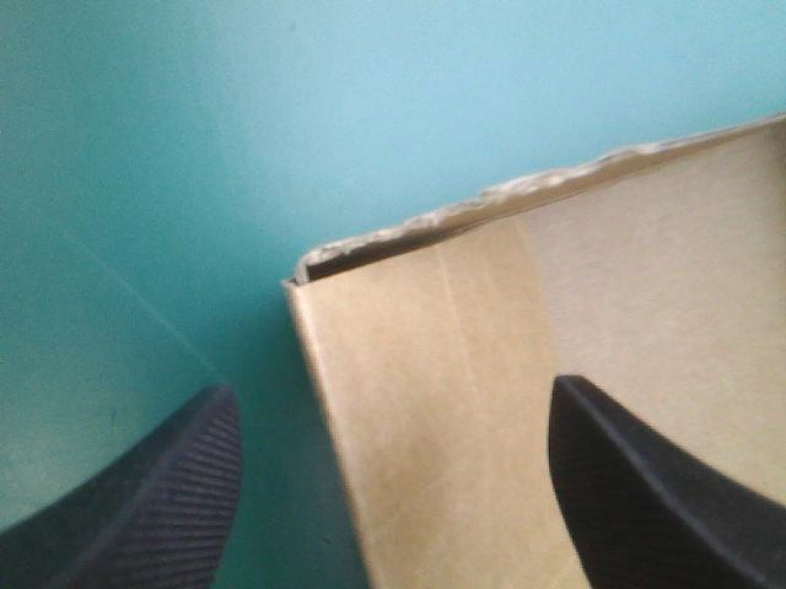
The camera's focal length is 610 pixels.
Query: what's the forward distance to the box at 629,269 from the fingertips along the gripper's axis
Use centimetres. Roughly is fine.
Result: 11 centimetres or so.
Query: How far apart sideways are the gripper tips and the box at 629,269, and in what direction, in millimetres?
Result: Looks like 90 millimetres to the right.
